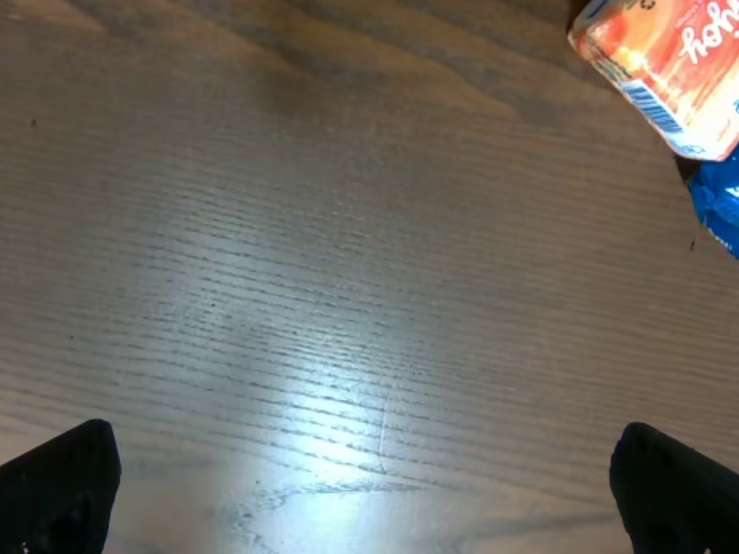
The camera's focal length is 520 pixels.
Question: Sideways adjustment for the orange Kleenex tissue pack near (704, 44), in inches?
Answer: right by 4.6

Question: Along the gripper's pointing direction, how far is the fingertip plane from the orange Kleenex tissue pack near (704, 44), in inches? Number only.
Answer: 4.7

